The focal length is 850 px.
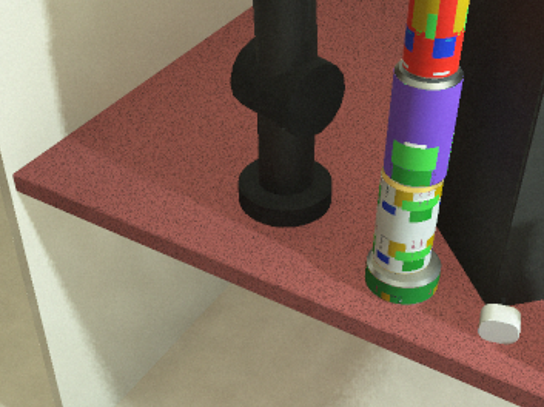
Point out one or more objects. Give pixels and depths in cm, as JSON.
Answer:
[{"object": "can", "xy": [421, 128], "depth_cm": 82.0}, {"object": "charger", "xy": [500, 322], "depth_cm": 89.2}]

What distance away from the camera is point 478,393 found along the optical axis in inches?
64.28

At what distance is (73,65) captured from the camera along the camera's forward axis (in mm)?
1189

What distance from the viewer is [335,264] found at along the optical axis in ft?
3.314

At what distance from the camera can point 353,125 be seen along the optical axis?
1251 mm

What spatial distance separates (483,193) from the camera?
92.5cm

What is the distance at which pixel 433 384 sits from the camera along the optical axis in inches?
64.97

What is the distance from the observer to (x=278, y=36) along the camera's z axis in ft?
3.033

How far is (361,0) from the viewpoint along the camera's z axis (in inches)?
62.46

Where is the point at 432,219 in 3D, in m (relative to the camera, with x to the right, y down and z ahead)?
(0.171, 0.018, 0.904)
